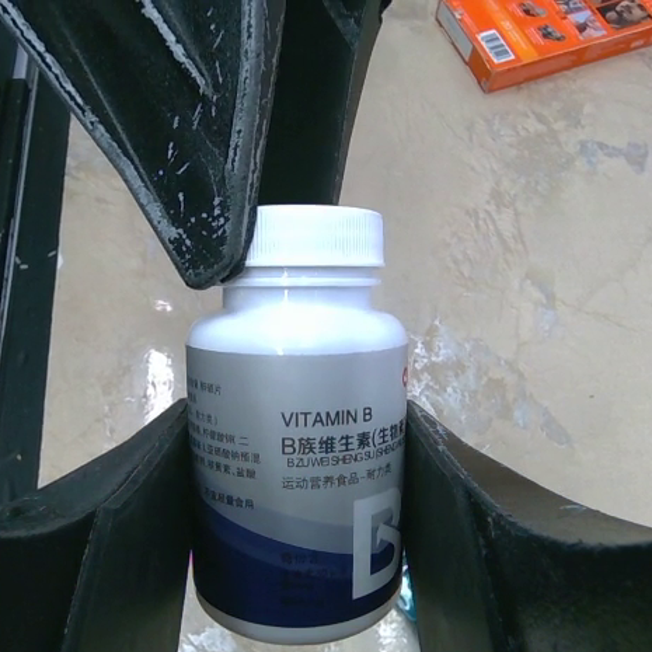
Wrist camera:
[request] Along whichever side is longest, how long is the pill bottle? Tell me briefly.
[reply] close to 3.4 inches
[request] What would a ruler say the white cap is, lengthwise? Tell me briefly.
[reply] I'd guess 1.0 inches.
[request] Order the white cap and the orange box by distance to the camera: which is closest? Tell me briefly.
[reply] The white cap is nearer the lens.
[request] What's the spatial distance between the white cap at (x=295, y=234) and the orange box at (x=512, y=42)? Tell me briefly.
[reply] It's about 17.7 inches.
